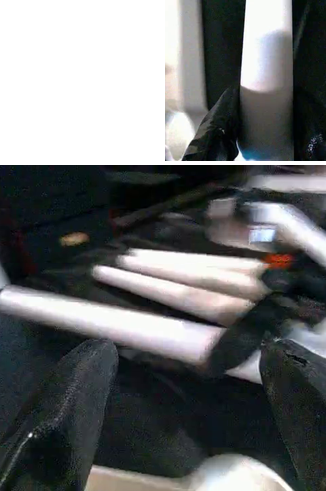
Operator: How far from the camera would you say the leg at column 265, row 84 is (centimetres)?
Robot: 9.1 centimetres.
Operator: Check: point column 251, row 107 nearer than 5 centimetres to camera?
Robot: No.
Operator: How far from the camera would you say point column 191, row 8 is (centimetres)?
Robot: 20.4 centimetres.
Operator: Depth check: which is nearer the camera, point column 321, row 150 or point column 201, row 52?
Robot: Point column 321, row 150.
